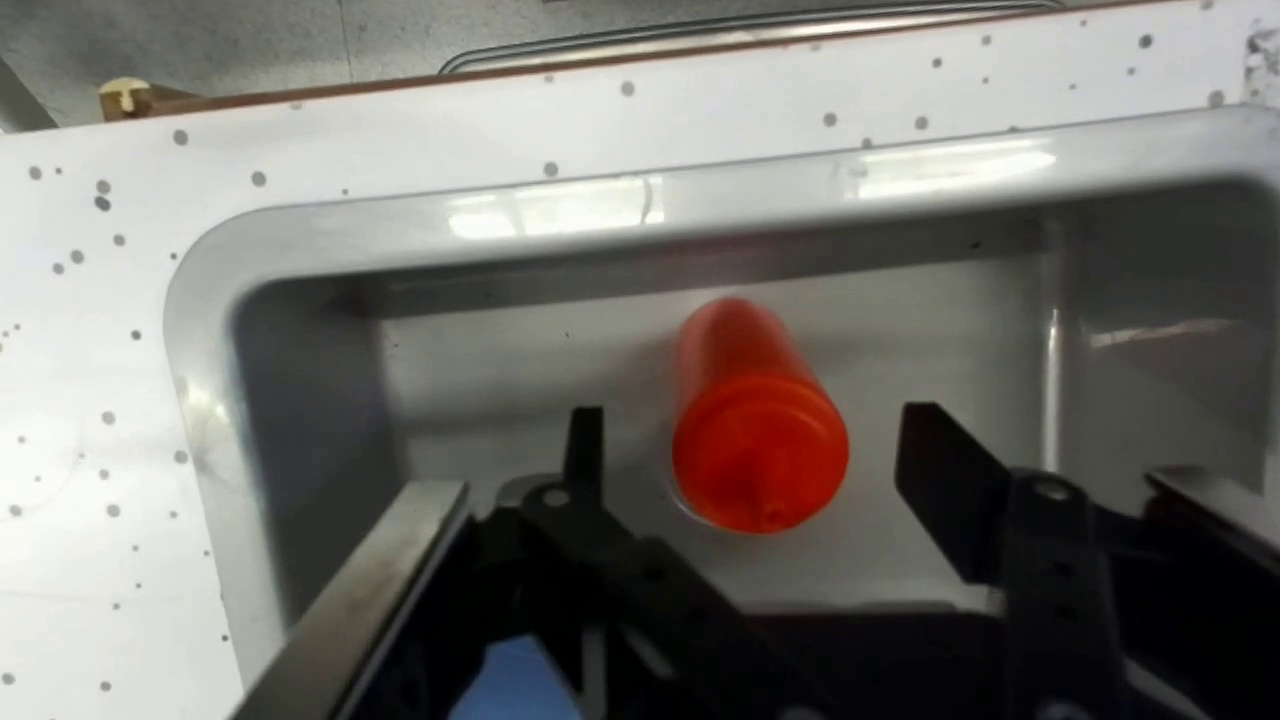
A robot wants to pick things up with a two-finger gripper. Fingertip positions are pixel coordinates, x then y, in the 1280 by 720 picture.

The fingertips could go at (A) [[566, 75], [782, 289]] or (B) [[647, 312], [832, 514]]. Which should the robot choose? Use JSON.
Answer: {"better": "B", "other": "misses"}

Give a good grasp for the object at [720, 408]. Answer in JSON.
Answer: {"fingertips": [[626, 455], [864, 368]]}

